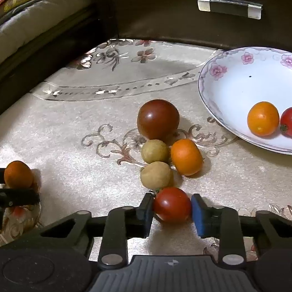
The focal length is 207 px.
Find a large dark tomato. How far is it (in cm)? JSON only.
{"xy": [157, 119], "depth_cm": 18.8}
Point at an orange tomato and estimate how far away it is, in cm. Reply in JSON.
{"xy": [185, 156], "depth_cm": 17.1}
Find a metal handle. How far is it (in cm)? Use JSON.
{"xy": [230, 7], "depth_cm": 22.4}
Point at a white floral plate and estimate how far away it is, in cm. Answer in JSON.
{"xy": [242, 85], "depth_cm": 24.3}
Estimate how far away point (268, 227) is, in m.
0.073
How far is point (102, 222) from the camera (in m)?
0.086
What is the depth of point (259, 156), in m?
0.187
